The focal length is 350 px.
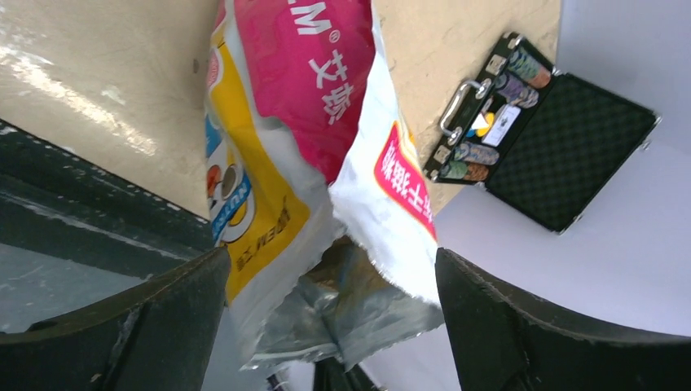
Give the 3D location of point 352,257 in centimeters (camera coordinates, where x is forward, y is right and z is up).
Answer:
(29.1, 0.1, -4.9)

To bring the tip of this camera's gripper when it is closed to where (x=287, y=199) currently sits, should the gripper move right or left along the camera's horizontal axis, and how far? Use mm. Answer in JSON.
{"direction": "left", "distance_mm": 26}

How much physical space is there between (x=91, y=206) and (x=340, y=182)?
0.344m

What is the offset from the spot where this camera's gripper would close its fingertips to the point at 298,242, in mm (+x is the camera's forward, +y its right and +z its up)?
(29, -18, 2)

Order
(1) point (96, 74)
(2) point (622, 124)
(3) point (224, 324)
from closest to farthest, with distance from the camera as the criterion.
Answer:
(1) point (96, 74), (3) point (224, 324), (2) point (622, 124)

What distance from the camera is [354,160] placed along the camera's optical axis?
0.162 metres

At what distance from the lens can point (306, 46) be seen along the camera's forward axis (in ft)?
0.649

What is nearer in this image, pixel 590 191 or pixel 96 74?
pixel 96 74

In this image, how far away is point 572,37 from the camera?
0.730 metres

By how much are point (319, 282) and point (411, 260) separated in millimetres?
143

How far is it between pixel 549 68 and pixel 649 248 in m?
0.422

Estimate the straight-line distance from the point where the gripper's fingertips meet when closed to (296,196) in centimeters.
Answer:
4.8

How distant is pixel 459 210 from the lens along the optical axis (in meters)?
0.894

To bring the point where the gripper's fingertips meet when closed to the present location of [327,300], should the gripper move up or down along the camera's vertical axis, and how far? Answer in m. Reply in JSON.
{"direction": "down", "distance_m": 0.065}

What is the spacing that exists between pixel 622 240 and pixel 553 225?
0.442 feet

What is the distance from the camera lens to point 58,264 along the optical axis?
378mm

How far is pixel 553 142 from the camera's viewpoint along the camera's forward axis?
0.756 m

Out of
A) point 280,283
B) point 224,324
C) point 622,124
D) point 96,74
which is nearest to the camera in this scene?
point 280,283

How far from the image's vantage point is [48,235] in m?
0.355

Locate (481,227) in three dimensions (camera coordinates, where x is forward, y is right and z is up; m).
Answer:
(0.856, 0.319, -0.071)

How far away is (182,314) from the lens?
0.105 m

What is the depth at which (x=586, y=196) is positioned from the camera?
0.730 metres

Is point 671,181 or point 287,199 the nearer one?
point 287,199

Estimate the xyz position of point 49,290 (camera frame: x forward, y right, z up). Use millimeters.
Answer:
(390, -340, -104)

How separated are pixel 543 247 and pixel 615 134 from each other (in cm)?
27.1

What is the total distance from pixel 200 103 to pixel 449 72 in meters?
0.407

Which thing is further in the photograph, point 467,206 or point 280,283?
point 467,206
